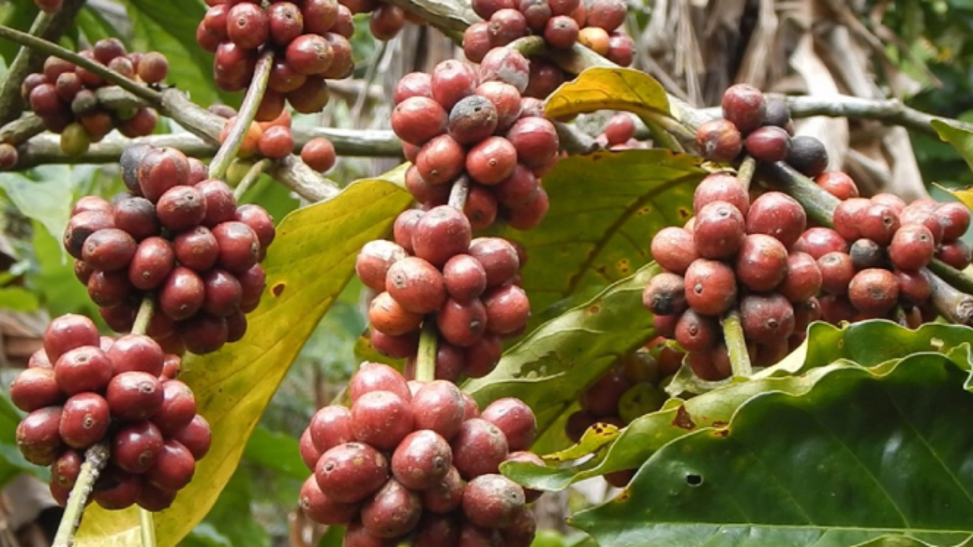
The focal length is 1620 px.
What's the 3D distance point (130, 211) to the red coffee cherry at (351, 473)?
Answer:
3.5 in
Range to the cluster of coffee cherries at (171, 250)?
Answer:
14.6 in
How far does the camera sit from the red coffee cherry at (351, 473)?
Answer:
12.8 in
